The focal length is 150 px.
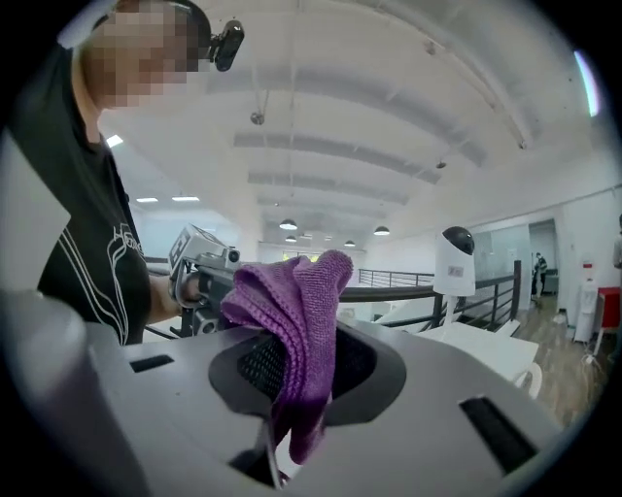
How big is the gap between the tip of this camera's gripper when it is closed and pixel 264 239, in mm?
8150

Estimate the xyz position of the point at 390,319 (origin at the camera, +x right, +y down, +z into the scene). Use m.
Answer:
(1.557, 1.481, 2.465)

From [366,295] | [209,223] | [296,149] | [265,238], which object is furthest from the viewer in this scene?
[265,238]

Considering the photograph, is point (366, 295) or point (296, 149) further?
point (296, 149)

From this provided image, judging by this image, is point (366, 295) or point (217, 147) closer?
point (366, 295)

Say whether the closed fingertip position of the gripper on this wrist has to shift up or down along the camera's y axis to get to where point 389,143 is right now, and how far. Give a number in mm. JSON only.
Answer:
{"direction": "up", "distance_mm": 2459}

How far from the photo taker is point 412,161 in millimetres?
3211

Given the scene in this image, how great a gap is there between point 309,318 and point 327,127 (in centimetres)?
367.9

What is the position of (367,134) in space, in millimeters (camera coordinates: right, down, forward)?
(1285, -2475, 2699)

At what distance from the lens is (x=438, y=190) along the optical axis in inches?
146.60

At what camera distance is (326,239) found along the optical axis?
26.647 feet

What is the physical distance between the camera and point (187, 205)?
4.620 metres

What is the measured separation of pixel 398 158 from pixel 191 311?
467.5cm

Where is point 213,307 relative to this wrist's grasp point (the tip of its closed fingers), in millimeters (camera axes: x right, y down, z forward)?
(-128, 35, 65)

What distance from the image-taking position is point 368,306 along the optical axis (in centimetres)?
681.4

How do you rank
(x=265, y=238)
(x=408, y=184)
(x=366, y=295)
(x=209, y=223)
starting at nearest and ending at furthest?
1. (x=366, y=295)
2. (x=408, y=184)
3. (x=209, y=223)
4. (x=265, y=238)

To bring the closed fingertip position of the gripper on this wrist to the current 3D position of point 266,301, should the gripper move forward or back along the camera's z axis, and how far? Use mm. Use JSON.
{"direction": "back", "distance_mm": 26}

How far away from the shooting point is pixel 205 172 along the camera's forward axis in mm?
2526

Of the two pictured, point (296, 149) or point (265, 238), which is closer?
point (296, 149)

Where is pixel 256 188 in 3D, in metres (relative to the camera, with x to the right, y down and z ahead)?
(-2.034, -2.079, 5.072)

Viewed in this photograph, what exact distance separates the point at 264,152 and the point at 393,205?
16.552 feet

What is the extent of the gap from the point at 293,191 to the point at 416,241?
5024 millimetres

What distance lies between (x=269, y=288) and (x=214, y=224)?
6830 mm

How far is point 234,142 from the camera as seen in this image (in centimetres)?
298.2

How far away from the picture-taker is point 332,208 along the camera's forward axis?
6109 millimetres

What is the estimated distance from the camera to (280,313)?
0.259ft

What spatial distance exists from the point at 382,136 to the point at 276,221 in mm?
6139
